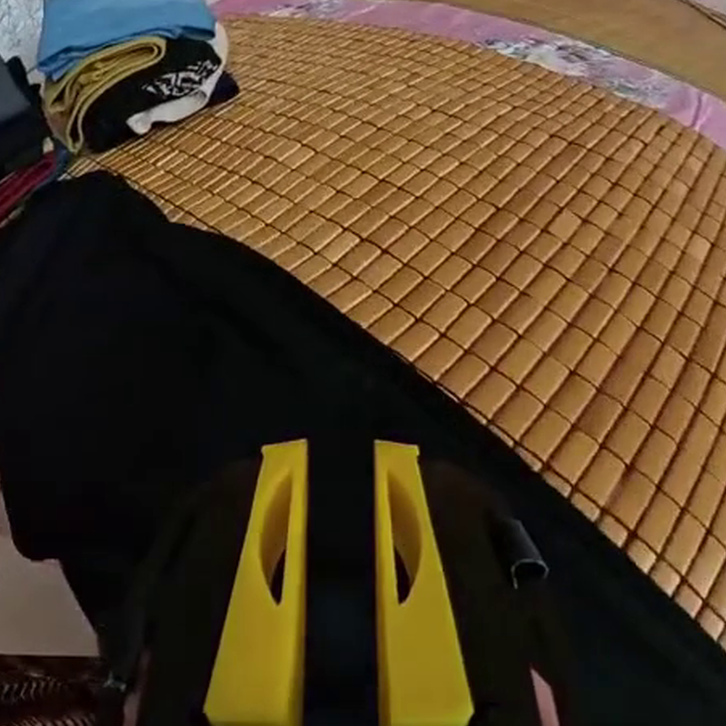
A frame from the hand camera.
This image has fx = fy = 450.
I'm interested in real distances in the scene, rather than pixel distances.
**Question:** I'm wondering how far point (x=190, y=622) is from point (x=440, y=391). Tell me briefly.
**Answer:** Going straight from point (x=440, y=391) to point (x=190, y=622) covers 23.9 cm.

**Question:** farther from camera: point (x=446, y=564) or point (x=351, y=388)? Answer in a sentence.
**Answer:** Between point (x=446, y=564) and point (x=351, y=388), the one lying at greater depth is point (x=351, y=388).

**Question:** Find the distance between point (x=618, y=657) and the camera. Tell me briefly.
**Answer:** The distance between the lens and point (x=618, y=657) is 19.7 cm.

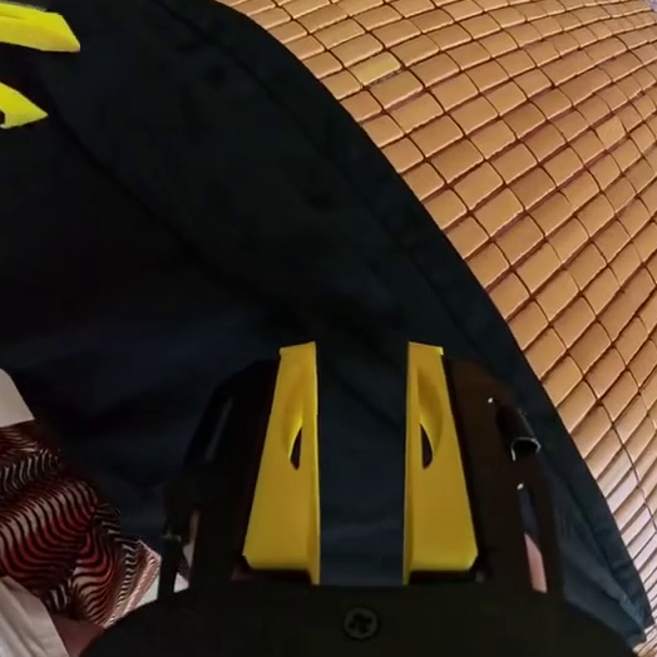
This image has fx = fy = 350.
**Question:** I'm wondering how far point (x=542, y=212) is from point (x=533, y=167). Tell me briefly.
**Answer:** Going straight from point (x=533, y=167) to point (x=542, y=212) covers 3.5 cm.

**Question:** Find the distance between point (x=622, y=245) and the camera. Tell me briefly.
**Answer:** The distance between the lens and point (x=622, y=245) is 20.0 cm.

